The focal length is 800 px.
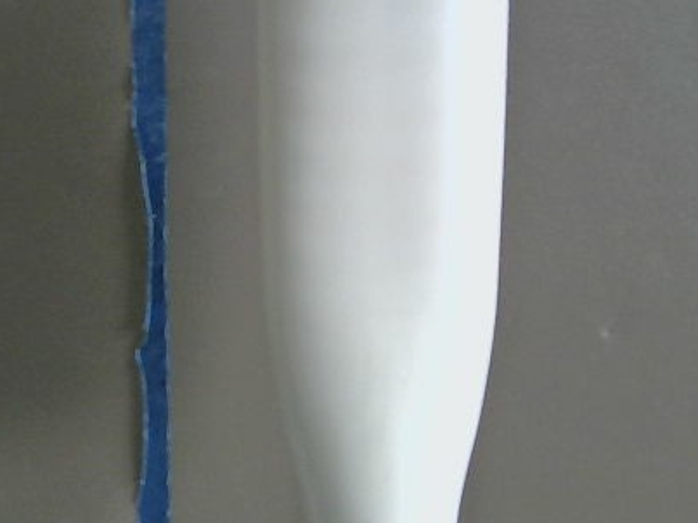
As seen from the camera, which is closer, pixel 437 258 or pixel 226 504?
pixel 437 258

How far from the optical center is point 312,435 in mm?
122

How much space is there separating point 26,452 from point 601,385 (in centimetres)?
16.8

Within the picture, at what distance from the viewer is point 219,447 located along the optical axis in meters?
0.233

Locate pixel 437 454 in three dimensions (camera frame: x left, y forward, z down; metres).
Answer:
(-0.013, 0.124, 0.029)

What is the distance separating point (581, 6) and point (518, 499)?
130 mm

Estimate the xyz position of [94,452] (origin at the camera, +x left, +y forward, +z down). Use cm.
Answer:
(7.6, 23.8, 5.7)

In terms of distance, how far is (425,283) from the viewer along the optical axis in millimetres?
121

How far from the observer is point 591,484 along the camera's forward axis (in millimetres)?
219

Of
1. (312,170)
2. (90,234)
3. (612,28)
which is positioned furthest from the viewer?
(90,234)

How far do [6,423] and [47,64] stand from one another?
0.109 meters

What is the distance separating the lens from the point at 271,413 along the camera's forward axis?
0.757 ft

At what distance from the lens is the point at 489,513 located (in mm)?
224

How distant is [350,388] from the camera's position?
4.70 inches

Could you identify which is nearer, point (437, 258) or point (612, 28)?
point (437, 258)

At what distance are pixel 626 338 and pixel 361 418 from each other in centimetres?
11.7

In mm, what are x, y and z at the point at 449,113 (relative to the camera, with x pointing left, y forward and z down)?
(-15, 122, -23)

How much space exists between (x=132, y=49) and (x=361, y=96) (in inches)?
4.87

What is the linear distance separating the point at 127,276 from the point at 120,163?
0.033 metres

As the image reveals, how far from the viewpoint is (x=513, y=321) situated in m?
0.215

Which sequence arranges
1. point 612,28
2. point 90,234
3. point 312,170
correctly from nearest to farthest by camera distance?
1. point 312,170
2. point 612,28
3. point 90,234

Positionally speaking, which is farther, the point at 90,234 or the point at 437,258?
the point at 90,234

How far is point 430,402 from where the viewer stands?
0.123 meters
